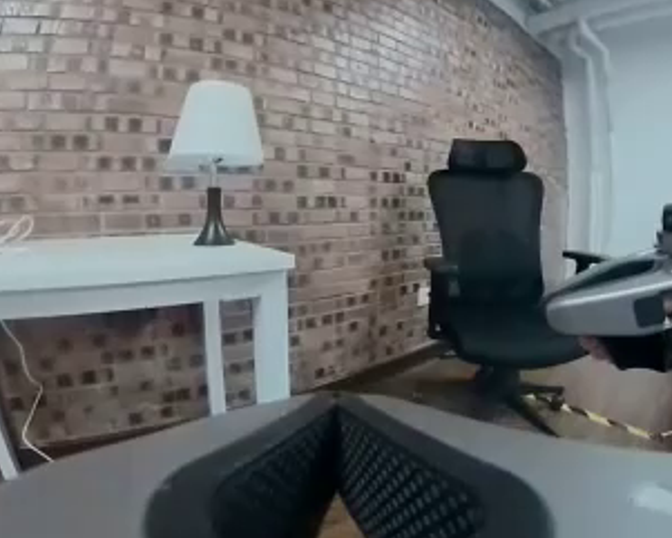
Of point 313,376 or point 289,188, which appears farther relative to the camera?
point 313,376

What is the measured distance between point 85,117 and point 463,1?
2229 millimetres

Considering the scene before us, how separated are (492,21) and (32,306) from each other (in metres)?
2.853

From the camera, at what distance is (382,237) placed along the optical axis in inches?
60.58

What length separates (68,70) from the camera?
74.0 centimetres

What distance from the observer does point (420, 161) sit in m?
1.621

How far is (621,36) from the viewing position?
2.078 meters

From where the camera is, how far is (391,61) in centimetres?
142.7

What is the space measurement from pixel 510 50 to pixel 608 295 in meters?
2.777

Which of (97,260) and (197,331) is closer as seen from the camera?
(97,260)

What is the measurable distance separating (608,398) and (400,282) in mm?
1155

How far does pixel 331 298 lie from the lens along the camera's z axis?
4.658ft

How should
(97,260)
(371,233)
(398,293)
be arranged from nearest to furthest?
(97,260), (371,233), (398,293)

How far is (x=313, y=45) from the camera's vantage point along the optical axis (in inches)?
46.63

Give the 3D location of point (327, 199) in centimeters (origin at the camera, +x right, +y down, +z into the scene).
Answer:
(-3.6, -27.9, 133.7)

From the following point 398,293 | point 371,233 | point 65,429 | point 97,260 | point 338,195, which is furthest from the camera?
point 398,293

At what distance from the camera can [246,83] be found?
106.8cm

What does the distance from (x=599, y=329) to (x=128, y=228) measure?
3.667ft

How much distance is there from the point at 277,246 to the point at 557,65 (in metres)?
3.406

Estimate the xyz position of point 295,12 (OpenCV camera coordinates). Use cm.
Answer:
(-16.1, -102.3, 111.4)

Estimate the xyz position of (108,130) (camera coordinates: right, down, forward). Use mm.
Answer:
(-695, -406, 850)

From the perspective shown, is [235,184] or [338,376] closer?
[235,184]

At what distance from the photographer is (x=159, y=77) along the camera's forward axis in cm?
90.0
